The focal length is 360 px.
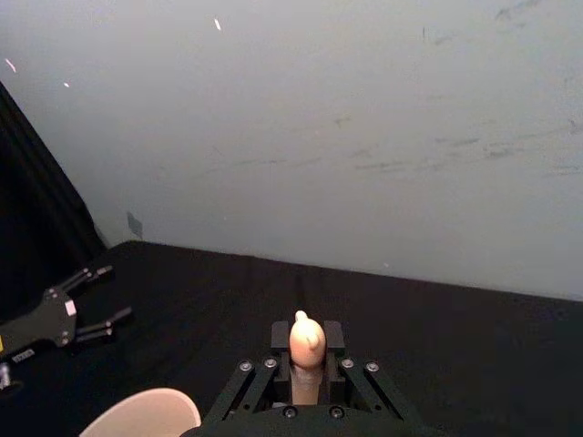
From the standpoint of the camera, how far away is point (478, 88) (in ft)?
1.04

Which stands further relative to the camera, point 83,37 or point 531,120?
point 83,37

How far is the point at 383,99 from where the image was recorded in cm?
36.7

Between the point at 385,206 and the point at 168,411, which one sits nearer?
the point at 168,411

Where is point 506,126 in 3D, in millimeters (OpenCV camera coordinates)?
(195, -84, 320)

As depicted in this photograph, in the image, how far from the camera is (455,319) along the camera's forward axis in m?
0.39

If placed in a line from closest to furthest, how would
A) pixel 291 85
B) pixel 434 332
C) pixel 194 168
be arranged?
pixel 434 332, pixel 291 85, pixel 194 168

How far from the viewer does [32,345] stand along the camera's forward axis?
0.36 meters

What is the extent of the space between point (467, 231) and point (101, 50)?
23.56 inches

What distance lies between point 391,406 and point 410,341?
0.29 m

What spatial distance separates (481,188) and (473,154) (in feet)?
0.13

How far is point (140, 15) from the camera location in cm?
48.5

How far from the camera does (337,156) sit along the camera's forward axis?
43.5cm

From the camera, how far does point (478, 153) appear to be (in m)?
0.34

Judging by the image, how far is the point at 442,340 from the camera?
1.208ft

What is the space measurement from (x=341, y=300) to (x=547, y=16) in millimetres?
350

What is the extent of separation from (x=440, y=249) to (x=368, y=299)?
0.349 ft

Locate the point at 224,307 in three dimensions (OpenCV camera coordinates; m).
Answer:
(-0.097, 0.131, 0.532)

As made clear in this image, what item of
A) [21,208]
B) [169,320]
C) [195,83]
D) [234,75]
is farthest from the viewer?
[21,208]

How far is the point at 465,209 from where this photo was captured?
38.4cm

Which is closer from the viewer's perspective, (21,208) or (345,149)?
(345,149)

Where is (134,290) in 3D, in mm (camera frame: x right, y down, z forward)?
(-289, 134, 664)

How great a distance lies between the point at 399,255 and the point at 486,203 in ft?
0.43
